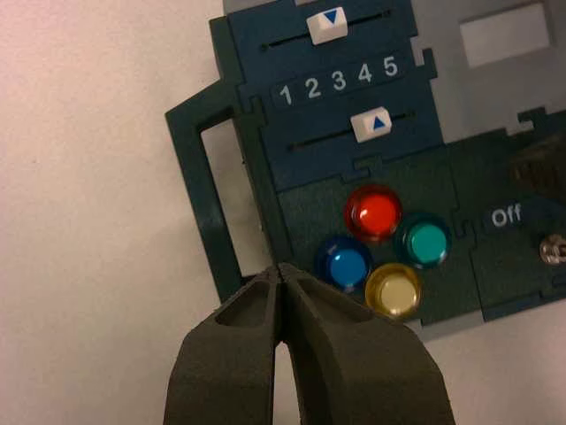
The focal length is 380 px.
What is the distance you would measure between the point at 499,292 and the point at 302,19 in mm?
195

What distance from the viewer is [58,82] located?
0.277 meters

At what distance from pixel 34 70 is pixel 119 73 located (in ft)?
0.211

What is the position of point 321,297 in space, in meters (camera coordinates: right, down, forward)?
(0.010, 0.023, 0.106)

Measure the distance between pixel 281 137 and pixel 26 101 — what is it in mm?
208

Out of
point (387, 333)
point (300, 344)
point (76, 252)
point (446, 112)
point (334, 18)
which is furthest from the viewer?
point (76, 252)

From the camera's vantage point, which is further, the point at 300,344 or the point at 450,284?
the point at 450,284

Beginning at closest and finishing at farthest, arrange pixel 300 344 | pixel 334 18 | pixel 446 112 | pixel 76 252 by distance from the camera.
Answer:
pixel 300 344
pixel 334 18
pixel 446 112
pixel 76 252

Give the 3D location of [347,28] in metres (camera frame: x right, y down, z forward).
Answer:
(0.035, -0.101, 0.214)

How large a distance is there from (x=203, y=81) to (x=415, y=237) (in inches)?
7.48

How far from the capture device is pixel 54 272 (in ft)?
0.946

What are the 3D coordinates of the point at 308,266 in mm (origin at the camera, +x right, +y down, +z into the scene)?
(14, 31, 222)

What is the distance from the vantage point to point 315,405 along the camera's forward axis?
0.340ft

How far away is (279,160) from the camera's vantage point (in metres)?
0.215

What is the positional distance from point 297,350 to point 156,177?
0.706 feet

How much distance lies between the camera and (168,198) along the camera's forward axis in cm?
29.4

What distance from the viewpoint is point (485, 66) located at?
226 mm

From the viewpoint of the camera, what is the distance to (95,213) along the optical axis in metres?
0.289

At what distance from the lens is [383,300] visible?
221 mm

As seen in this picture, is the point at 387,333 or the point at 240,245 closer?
the point at 387,333

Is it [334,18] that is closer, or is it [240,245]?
[334,18]

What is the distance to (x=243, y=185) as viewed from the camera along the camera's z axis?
0.299 m

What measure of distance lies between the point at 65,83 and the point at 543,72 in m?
0.317
